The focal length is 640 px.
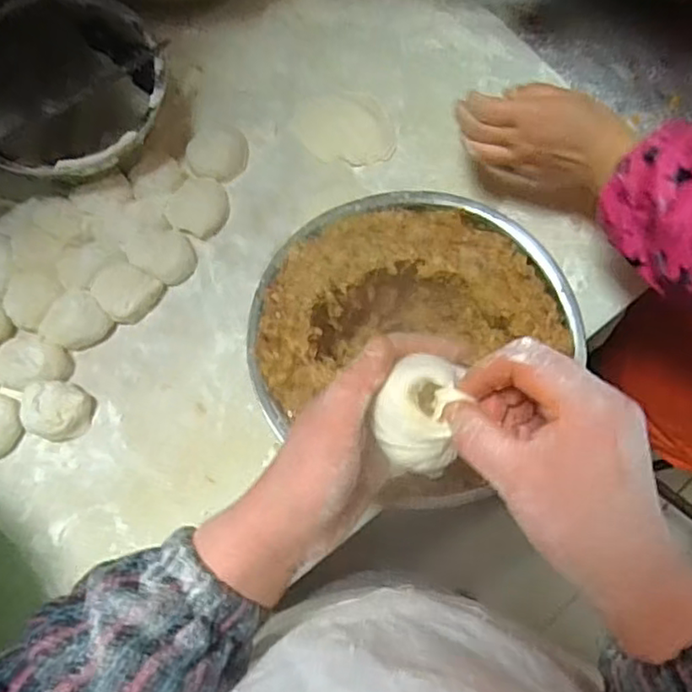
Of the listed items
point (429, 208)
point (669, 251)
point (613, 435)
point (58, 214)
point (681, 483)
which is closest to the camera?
point (613, 435)

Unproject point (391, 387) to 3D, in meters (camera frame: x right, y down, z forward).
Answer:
(0.023, 0.021, 0.319)

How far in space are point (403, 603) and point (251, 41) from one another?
60.9cm

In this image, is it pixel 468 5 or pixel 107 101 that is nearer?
pixel 107 101

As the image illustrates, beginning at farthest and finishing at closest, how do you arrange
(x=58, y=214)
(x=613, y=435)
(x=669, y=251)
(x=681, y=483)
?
(x=681, y=483), (x=58, y=214), (x=669, y=251), (x=613, y=435)

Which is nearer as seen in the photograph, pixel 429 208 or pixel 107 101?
pixel 429 208

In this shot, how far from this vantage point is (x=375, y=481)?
0.364m

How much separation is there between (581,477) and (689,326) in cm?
50.2

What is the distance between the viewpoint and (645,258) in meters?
0.507

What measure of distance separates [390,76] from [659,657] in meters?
0.597

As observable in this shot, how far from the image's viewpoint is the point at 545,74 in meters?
0.693

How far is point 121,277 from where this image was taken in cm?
58.4

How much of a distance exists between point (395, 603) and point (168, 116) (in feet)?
1.767

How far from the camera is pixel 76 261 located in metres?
0.589

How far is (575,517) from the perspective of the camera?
0.266m

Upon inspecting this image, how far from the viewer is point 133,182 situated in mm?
613

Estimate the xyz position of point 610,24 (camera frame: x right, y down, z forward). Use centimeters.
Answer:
(30.5, -37.1, 74.2)

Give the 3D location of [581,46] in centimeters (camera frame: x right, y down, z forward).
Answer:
(26.5, -33.8, 72.7)

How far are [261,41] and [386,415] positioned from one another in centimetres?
53.9

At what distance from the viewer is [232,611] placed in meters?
0.306

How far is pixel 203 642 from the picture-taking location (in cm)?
29.5

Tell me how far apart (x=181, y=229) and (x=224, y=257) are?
47mm

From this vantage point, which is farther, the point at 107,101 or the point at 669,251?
the point at 107,101
